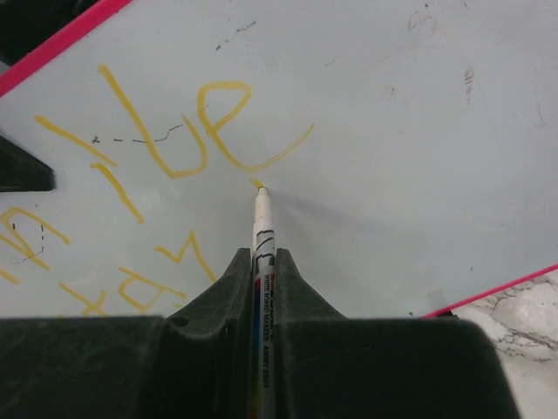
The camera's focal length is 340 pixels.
[request] When you look at this picture and think about how far things are from the camera, which would you say is nearer, the point at (488, 291) or the point at (470, 19)?
[A] the point at (470, 19)
[B] the point at (488, 291)
[reply] [A] the point at (470, 19)
[request] Distance to the point at (416, 99) exceeds distance to the point at (172, 391) by how much?
[A] 7.5 cm
[B] 13.0 cm
[reply] [B] 13.0 cm
[request] Let me know the depth of the point at (227, 121).
[A] 15.8 cm
[B] 34.6 cm
[reply] [A] 15.8 cm
